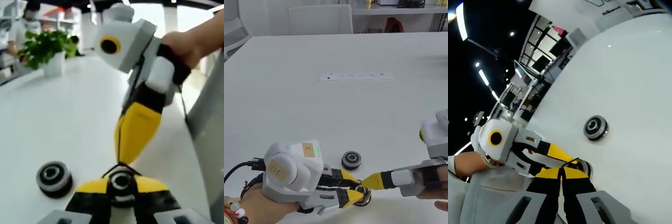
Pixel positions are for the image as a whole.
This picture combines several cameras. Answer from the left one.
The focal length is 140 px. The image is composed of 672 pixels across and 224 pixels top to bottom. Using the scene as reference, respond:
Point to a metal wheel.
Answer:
(122, 183)

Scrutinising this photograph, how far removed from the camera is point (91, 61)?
1082 millimetres

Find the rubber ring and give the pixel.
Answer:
(120, 165)

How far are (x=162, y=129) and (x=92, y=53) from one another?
1.91 metres

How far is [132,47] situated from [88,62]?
3.163 ft

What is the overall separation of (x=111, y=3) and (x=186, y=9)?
2728 mm

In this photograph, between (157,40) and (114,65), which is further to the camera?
(114,65)

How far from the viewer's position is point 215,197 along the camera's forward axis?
0.10 metres

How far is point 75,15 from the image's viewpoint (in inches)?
140.66

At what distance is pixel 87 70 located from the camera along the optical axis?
2.459 ft

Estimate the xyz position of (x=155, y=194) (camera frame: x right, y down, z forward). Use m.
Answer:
(0.028, 0.053, 0.074)

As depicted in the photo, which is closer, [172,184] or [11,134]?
[172,184]

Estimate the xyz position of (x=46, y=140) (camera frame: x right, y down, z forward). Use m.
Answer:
(-0.115, 0.050, 0.216)

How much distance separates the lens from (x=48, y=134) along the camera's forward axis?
0.23 meters

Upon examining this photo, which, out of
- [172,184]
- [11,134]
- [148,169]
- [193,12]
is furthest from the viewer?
[193,12]

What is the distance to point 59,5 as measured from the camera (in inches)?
116.63

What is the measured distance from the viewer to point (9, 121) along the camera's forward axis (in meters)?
0.29

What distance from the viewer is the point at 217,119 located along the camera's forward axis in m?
0.17

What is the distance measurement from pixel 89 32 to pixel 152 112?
5.14 metres
